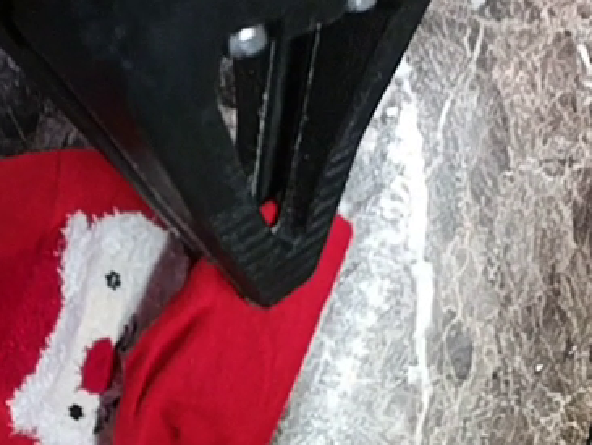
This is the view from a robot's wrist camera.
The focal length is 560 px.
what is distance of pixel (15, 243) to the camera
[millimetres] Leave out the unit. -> 108
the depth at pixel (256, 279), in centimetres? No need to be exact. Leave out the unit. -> 10
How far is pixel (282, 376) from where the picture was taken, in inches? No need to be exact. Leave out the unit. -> 4
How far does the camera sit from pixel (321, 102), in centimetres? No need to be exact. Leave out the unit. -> 10
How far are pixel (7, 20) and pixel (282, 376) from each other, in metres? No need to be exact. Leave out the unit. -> 0.08
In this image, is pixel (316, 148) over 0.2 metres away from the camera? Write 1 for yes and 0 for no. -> 0
